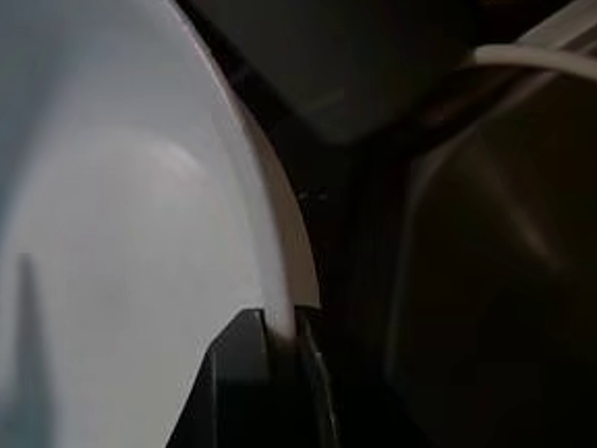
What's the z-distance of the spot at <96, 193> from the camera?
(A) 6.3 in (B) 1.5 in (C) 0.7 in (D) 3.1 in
A
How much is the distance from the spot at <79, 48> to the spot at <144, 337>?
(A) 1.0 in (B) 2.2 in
B
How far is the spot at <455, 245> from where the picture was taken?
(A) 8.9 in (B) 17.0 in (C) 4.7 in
B
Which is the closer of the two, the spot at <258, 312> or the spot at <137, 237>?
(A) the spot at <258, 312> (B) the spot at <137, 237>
A
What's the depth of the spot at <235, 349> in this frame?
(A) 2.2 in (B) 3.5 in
B
